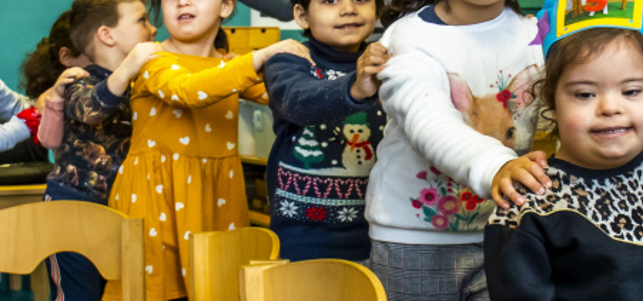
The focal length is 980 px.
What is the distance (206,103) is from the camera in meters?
2.15

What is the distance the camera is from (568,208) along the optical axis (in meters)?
1.25

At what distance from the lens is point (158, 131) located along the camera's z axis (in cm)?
237

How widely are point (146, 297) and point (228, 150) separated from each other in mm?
443

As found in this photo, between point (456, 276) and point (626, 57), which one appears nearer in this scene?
point (626, 57)

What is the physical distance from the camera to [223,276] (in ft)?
5.47

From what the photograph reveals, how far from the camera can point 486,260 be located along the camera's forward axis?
4.31ft

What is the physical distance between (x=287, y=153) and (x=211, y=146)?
37cm

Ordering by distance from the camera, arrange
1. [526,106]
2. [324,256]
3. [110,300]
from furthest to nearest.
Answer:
[110,300] → [324,256] → [526,106]

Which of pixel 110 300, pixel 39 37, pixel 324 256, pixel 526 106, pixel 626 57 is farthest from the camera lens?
pixel 39 37

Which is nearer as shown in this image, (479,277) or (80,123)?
(479,277)

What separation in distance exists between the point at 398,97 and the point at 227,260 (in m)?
0.40

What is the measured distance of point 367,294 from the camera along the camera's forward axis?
1198mm

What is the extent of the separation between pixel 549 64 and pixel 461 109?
0.34 metres

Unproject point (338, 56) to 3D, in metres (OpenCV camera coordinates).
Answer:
(0.04, -0.20, 2.07)

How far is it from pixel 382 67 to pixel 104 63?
4.38 ft

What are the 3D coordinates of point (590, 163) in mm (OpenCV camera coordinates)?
(352, 17, 1294)

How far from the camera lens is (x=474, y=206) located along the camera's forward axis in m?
1.72

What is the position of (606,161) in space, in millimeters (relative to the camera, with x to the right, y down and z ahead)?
(367, 15, 1277)

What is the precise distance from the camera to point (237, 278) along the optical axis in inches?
63.9

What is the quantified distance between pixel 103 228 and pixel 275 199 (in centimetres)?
37

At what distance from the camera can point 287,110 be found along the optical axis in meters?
1.81

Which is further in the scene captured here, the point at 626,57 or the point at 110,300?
the point at 110,300
